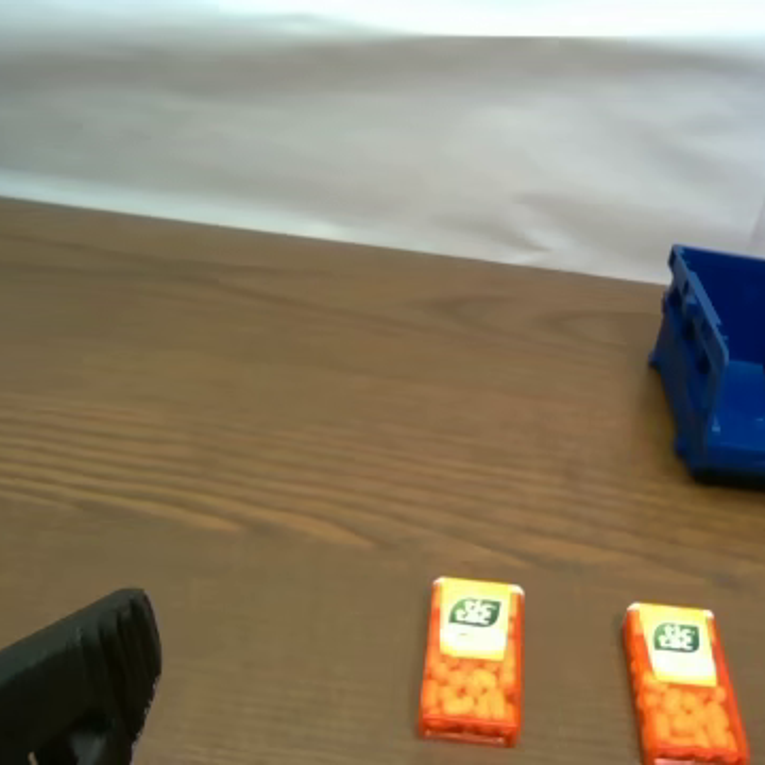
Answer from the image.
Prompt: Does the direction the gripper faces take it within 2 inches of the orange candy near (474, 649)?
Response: no

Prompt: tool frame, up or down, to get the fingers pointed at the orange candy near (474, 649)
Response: down

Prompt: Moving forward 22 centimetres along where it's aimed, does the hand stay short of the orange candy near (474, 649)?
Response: no

